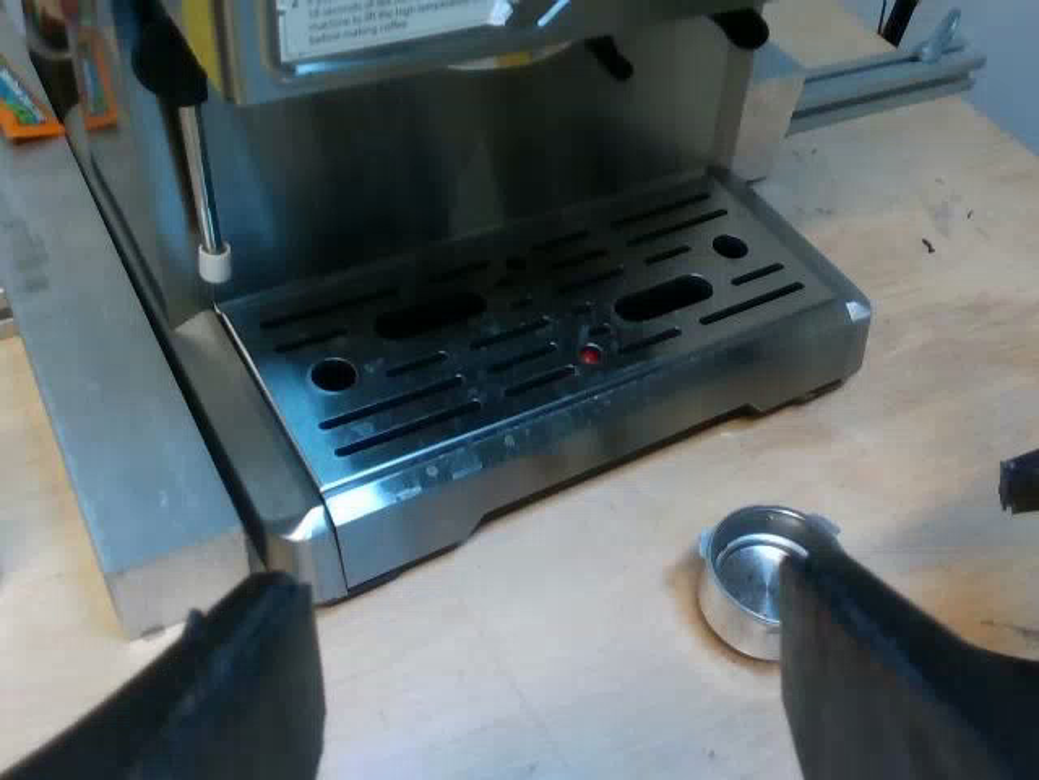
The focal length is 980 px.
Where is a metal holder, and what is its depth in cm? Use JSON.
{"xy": [752, 574], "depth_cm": 42.8}
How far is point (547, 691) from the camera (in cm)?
40.2
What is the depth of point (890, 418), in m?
0.53
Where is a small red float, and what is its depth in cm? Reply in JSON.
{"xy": [591, 351], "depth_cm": 45.7}
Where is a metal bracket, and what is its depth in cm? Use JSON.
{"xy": [885, 82], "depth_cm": 71.1}
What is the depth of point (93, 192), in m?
0.49
